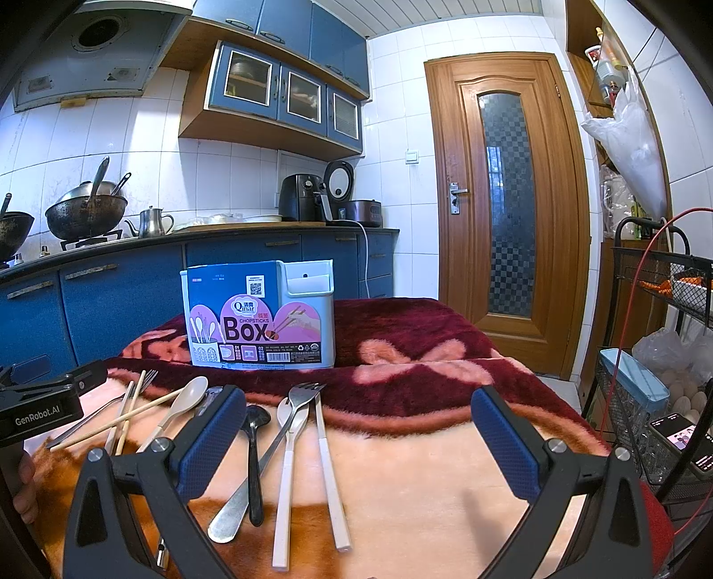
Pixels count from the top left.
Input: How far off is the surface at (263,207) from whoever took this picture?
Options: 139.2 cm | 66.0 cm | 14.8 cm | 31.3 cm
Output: 139.2 cm
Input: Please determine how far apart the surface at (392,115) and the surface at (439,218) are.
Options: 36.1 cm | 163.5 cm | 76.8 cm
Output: 76.8 cm
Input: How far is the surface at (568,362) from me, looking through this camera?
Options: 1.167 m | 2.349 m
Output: 1.167 m
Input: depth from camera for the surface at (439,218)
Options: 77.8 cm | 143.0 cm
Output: 143.0 cm
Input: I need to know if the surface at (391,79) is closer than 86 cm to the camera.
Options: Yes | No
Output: No
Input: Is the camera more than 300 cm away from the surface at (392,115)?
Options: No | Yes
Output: No
